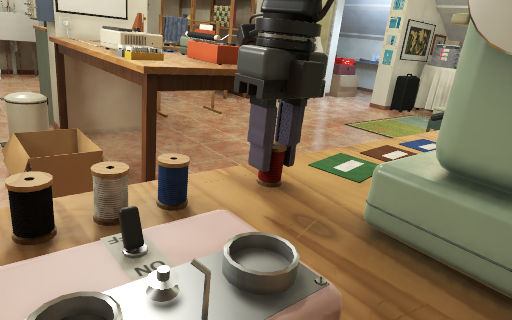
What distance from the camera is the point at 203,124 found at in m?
3.774

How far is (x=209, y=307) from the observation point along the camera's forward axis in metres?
0.172

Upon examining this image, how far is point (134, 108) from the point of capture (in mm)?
3226

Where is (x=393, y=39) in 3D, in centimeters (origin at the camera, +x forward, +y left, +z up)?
(562.2, -211.3, 185.2)

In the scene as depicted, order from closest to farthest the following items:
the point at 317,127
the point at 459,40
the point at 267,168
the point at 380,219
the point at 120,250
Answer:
the point at 120,250, the point at 380,219, the point at 267,168, the point at 317,127, the point at 459,40

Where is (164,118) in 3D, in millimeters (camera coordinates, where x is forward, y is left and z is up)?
(3839, 960, 436)

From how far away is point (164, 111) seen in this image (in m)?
4.152

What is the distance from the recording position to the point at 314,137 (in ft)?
12.314

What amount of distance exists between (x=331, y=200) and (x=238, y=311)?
0.263m

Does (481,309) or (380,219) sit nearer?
(481,309)

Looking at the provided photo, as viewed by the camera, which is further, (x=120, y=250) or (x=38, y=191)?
(x=38, y=191)

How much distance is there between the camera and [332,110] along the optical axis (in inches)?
211.67

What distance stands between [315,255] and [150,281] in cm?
16.7

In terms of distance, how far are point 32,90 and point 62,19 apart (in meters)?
2.244

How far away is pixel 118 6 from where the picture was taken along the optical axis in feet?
9.416

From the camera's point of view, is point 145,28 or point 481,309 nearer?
point 481,309

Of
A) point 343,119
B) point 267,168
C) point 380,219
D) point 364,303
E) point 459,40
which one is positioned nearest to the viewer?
point 364,303

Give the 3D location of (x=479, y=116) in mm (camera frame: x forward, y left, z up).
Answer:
(280, -171, 33)

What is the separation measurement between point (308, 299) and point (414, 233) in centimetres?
16.6

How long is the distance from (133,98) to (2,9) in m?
3.459

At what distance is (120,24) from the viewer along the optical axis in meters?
2.932

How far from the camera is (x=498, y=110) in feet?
0.885

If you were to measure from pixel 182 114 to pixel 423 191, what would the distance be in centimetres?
395.7
